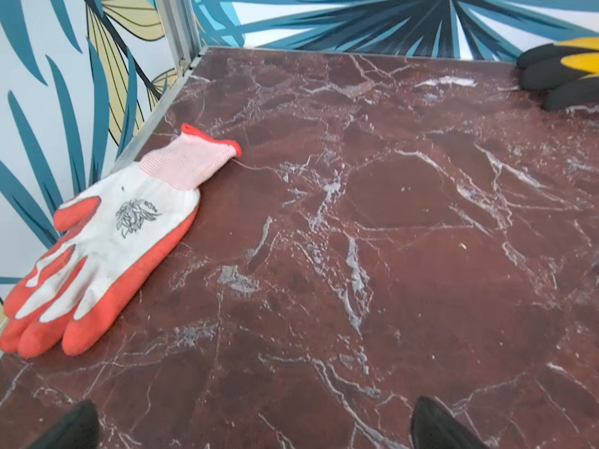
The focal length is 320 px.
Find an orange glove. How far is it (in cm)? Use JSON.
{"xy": [115, 238], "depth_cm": 24.7}
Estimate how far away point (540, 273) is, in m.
0.208
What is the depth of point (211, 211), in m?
0.268
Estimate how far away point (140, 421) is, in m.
0.188
